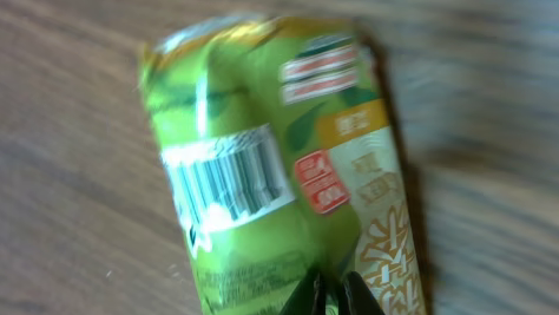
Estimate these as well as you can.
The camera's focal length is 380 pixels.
The alignment correction needed for the barcode in the gripper's own frame is 2 cm left and 3 cm up.
The alignment correction needed for the green packet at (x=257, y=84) in the gripper's own frame is 2 cm left and 5 cm up.
For the fingertips to be even with the green packet, the arm must advance 2 cm.
